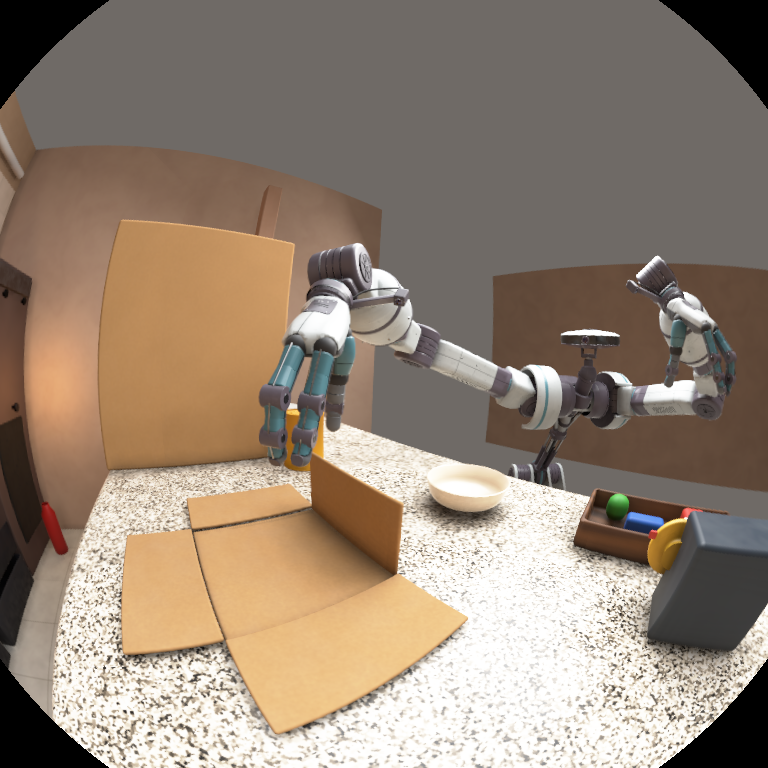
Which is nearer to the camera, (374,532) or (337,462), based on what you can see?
(374,532)

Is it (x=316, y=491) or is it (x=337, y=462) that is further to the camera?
(x=337, y=462)

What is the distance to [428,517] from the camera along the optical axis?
465 millimetres

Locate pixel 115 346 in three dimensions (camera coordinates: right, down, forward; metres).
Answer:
(-0.602, -0.084, 0.432)

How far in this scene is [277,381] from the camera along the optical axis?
238 millimetres

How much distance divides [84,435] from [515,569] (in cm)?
243.4

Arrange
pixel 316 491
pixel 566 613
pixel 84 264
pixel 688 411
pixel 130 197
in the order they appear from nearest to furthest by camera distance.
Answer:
pixel 566 613
pixel 316 491
pixel 688 411
pixel 84 264
pixel 130 197

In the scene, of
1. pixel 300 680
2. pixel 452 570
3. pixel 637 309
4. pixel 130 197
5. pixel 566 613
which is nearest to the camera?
pixel 300 680

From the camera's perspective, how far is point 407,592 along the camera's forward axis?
10.34 inches

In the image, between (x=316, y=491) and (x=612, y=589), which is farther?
(x=316, y=491)

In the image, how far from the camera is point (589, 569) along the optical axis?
0.27m

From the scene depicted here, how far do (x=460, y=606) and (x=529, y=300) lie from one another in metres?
4.80

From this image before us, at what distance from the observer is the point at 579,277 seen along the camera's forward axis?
11.268 ft

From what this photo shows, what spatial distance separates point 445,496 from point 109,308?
812 millimetres

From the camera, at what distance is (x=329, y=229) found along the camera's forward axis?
234.6 cm

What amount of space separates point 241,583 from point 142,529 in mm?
215

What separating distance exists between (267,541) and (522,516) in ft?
1.44

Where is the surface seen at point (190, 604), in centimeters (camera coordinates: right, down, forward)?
(-20.3, 23.2, 18.5)

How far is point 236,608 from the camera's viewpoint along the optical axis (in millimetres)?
207

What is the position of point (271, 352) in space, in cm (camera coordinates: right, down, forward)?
(-29.3, -8.2, 70.0)

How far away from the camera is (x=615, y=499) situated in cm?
35.9

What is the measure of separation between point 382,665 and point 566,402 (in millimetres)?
974

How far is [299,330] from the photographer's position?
0.27 m
